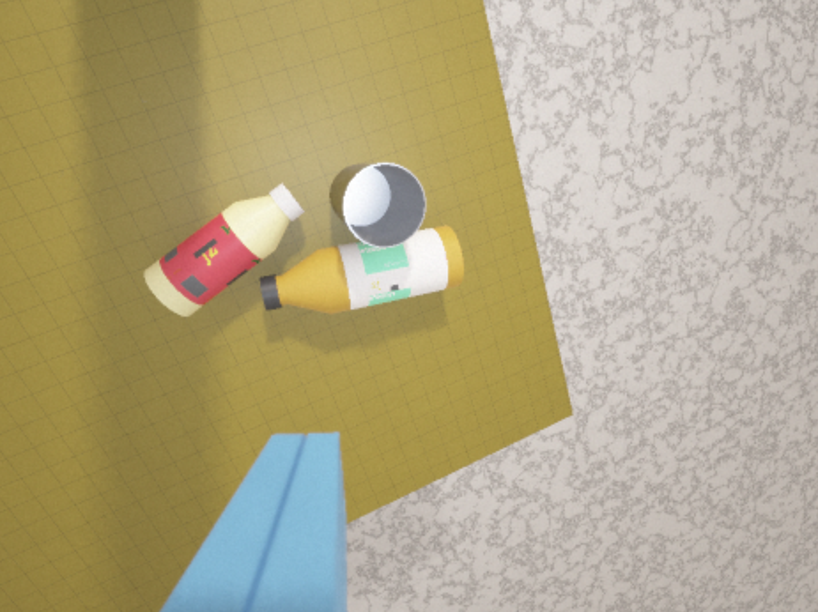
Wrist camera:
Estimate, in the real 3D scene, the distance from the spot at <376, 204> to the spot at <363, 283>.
8.6 cm
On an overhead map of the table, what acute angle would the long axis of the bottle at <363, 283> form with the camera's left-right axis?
7°
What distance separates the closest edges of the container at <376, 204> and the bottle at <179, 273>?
2.5 cm
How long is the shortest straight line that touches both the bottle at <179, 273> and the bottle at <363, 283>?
1.0 cm
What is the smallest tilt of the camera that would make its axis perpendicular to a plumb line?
65°
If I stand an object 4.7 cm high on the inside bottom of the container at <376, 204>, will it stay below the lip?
Yes
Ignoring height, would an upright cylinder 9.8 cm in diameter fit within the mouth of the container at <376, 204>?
No
